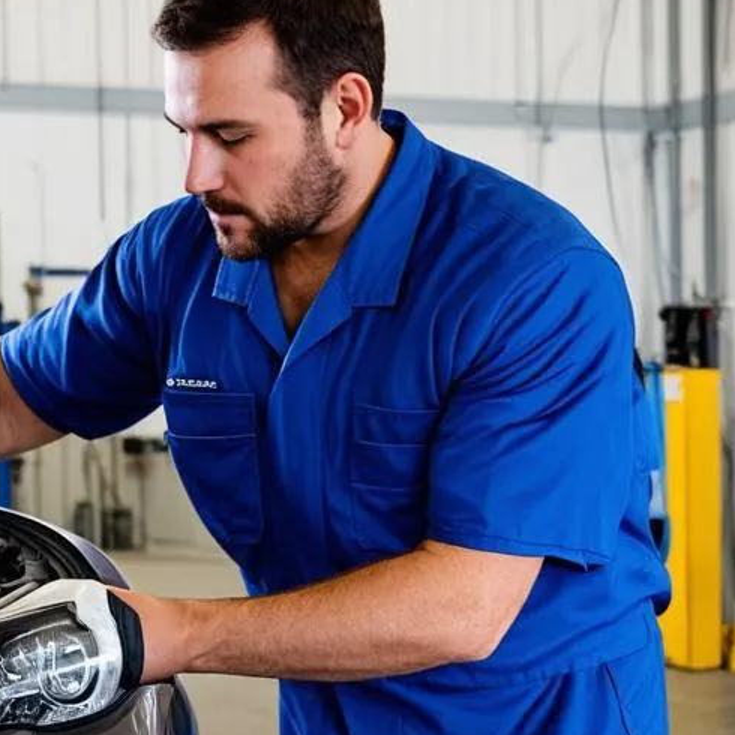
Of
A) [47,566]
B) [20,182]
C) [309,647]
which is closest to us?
[309,647]

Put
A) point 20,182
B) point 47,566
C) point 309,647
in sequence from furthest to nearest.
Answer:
1. point 20,182
2. point 47,566
3. point 309,647

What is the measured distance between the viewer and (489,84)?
340 inches

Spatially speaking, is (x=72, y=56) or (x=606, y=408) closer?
(x=606, y=408)

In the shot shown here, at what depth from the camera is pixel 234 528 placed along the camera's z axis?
2.00 metres

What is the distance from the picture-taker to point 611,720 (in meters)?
1.81

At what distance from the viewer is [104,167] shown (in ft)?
26.2

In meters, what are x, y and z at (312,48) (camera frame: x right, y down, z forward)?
(-0.06, -0.33, 1.78)

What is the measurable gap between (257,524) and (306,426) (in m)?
0.16

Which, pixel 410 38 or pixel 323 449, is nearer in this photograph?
pixel 323 449

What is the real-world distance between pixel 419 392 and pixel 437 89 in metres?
6.85

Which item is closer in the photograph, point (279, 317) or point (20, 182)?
point (279, 317)

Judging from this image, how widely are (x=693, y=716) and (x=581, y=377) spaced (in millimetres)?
4657

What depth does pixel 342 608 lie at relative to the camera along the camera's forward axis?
1.69 metres

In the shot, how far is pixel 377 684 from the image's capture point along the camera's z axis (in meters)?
1.83

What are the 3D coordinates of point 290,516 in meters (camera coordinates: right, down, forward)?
(-0.09, 0.17, 1.94)

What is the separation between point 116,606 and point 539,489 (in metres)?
0.45

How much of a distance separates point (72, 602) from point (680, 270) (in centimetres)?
744

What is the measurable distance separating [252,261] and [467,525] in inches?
16.6

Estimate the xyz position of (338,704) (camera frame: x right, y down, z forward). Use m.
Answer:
(-0.03, 0.38, 1.88)

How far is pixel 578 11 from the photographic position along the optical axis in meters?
8.79

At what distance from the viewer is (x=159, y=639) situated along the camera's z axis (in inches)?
65.9

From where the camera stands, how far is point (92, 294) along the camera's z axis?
222cm
